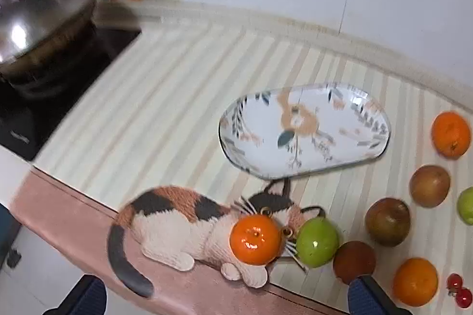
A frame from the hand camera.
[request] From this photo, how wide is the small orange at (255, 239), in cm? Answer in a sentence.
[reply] The true width of the small orange at (255, 239) is 6.6 cm.
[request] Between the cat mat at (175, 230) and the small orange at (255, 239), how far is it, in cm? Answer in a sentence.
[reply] As the crow flies, the small orange at (255, 239) to the cat mat at (175, 230) is 11.9 cm.
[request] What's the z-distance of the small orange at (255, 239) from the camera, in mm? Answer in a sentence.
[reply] Relative to the camera, the small orange at (255, 239) sits at a depth of 341 mm.
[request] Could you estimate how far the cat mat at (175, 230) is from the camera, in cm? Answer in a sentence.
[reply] The camera is separated from the cat mat at (175, 230) by 40.0 cm.
